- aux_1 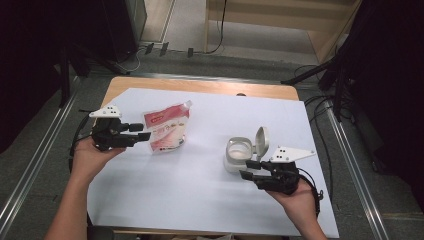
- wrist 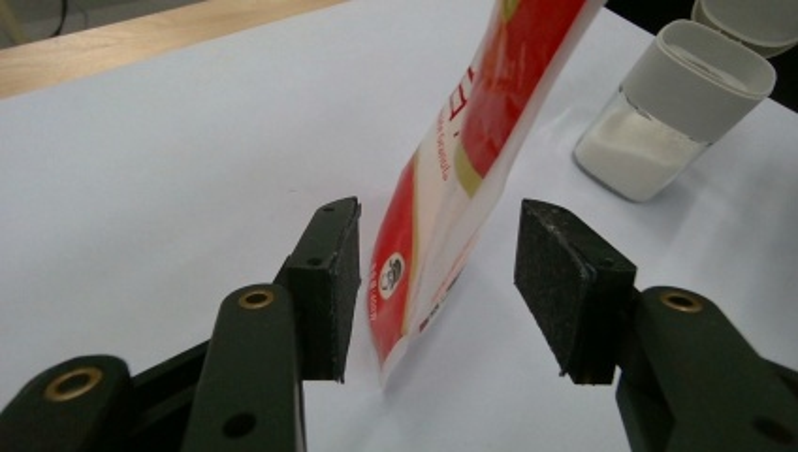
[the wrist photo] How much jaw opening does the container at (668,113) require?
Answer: around 2.7 in
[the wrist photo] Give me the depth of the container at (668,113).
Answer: around 10.2 in
